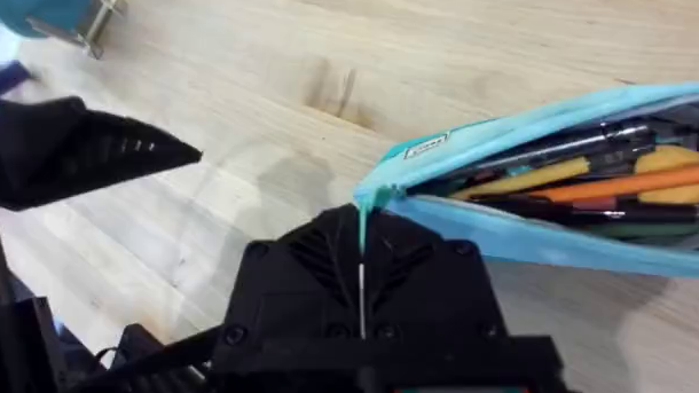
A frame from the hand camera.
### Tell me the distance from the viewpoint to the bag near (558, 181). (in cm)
25.7 centimetres.

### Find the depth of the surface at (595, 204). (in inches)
9.6 inches.

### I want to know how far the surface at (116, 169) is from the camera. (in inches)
8.8 inches.

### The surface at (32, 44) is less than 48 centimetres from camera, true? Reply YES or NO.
NO.

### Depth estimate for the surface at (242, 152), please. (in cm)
42.3 centimetres.

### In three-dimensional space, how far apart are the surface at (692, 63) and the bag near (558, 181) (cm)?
11.6 centimetres.

